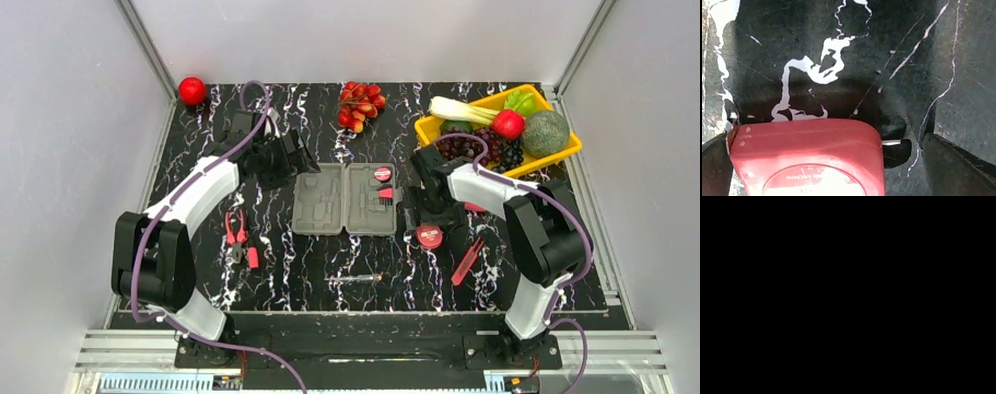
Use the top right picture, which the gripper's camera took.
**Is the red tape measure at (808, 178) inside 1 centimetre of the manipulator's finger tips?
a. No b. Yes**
a.

